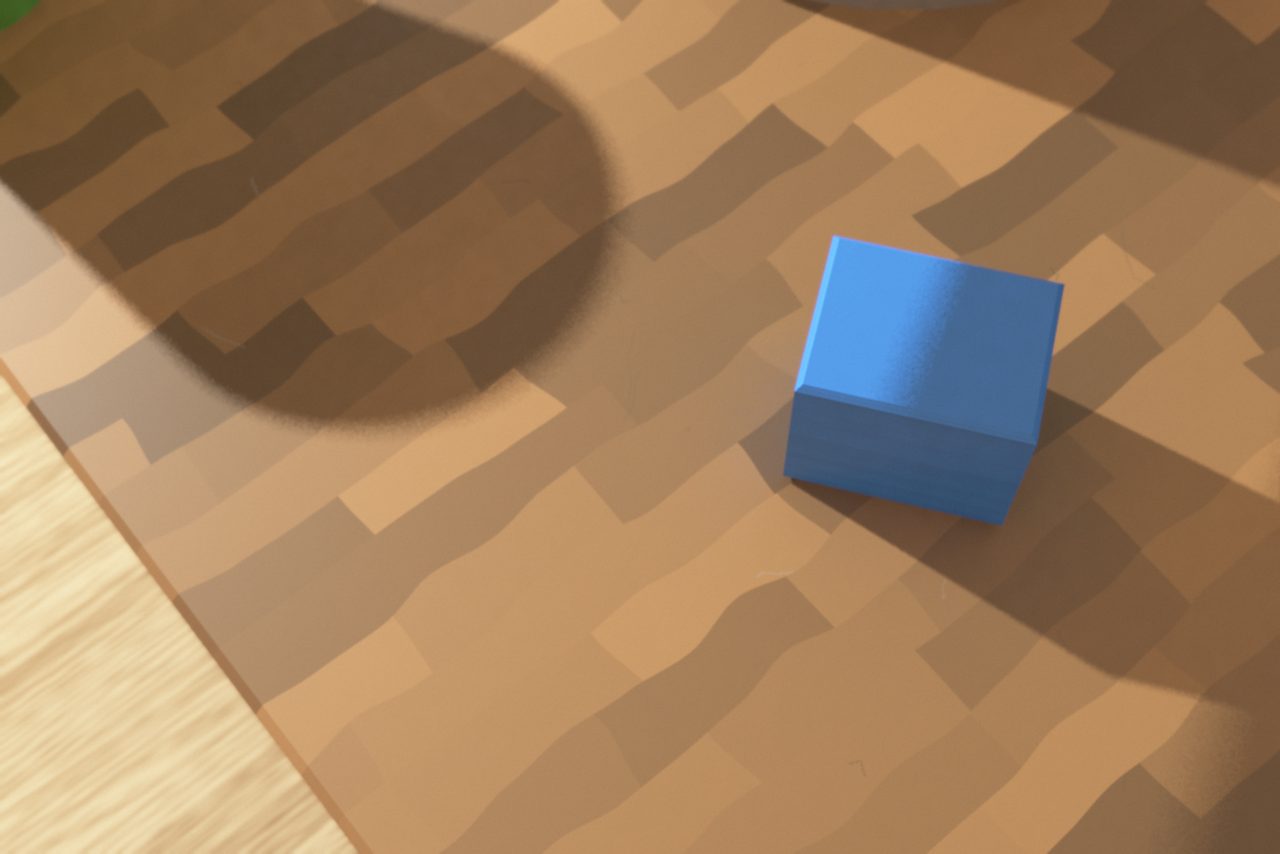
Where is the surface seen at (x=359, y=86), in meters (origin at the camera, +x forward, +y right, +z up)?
(0.377, -0.063, 0.077)

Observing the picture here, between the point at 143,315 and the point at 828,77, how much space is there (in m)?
0.159

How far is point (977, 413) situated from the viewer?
294mm

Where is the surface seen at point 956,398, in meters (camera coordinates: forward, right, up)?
(0.295, 0.056, 0.005)

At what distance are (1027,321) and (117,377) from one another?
0.599 ft

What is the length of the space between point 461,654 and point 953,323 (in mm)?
110

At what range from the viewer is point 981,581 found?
1.047 feet

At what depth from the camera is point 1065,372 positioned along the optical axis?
0.340 m

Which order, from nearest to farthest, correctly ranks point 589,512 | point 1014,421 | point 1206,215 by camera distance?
point 1014,421 < point 589,512 < point 1206,215

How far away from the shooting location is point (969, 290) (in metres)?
0.306

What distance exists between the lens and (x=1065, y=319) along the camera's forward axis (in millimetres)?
346

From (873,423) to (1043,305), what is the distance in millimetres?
38

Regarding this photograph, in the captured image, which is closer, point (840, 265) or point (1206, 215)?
point (840, 265)

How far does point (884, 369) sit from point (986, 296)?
0.081ft

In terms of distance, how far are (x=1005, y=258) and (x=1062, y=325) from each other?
0.019 metres

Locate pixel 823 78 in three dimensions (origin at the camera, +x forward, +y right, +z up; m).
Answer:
(0.376, 0.041, 0.079)

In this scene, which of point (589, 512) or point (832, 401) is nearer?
point (832, 401)

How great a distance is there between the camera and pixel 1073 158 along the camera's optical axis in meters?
0.364

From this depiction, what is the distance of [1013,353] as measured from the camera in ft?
0.982

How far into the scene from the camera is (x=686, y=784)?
0.991 ft

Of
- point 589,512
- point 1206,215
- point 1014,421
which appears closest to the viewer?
point 1014,421

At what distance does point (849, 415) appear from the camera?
300 mm

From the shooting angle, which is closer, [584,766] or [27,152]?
[584,766]
